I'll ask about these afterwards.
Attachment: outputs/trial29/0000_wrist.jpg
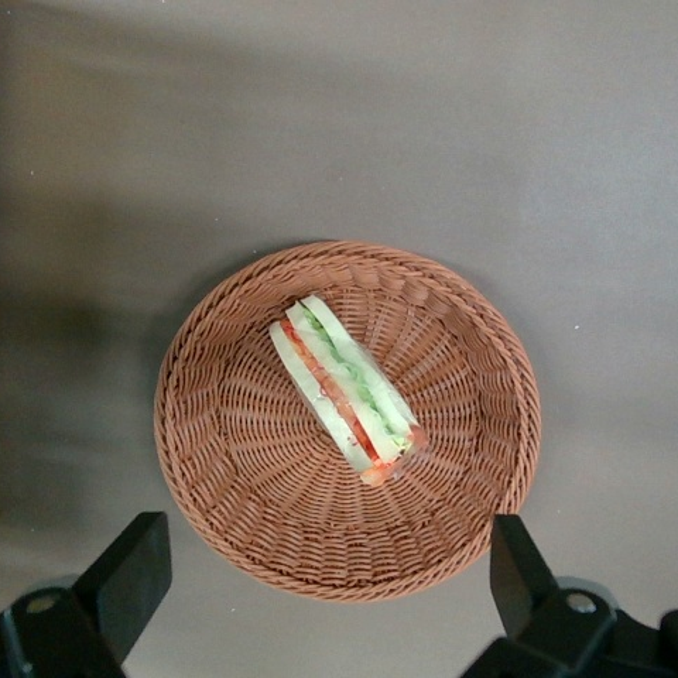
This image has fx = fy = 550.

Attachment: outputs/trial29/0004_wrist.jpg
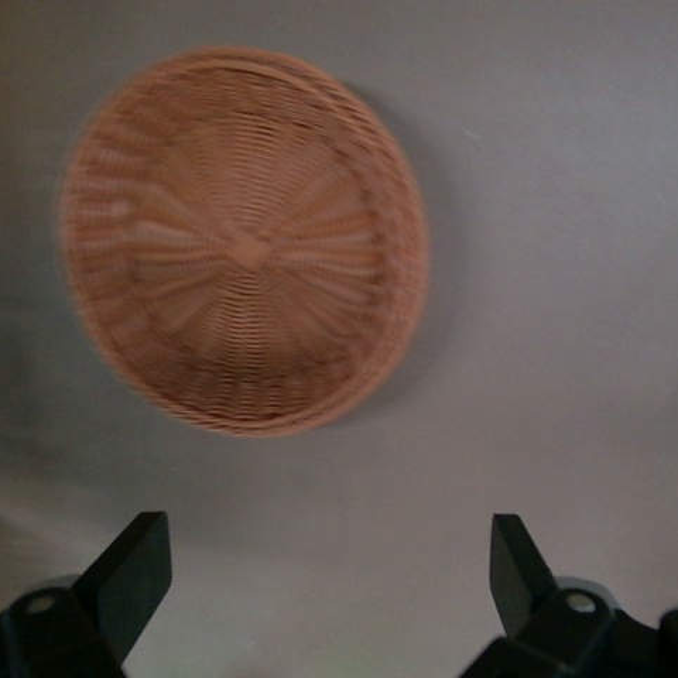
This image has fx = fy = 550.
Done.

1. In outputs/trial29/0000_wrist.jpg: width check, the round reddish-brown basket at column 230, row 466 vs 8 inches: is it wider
Yes
